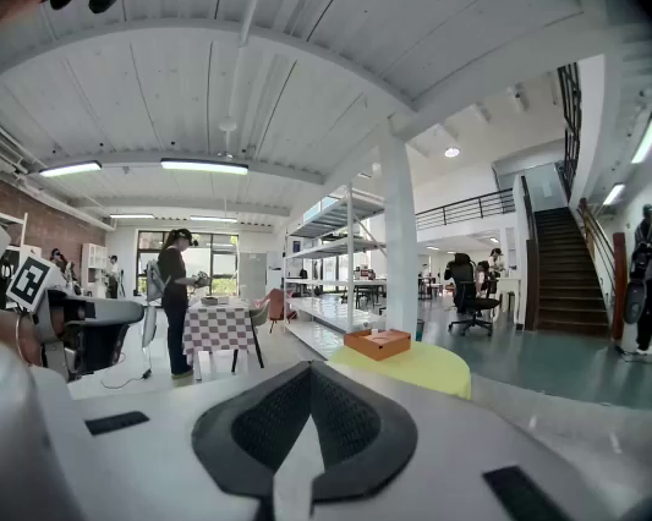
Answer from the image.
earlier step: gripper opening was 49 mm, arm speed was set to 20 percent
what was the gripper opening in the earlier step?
the gripper opening was 49 mm.

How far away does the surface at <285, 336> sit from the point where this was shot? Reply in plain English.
Estimated at 3.10 m.

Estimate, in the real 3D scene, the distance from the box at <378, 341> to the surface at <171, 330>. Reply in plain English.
Estimated: 1.97 m.

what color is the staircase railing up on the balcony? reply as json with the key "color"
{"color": "black"}

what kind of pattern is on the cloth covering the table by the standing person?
a checkered pattern

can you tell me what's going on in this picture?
it's a wide view of a big white-ceilinged workspace with tables, shelves, a staircase and a few people, seen from behind a gripper.

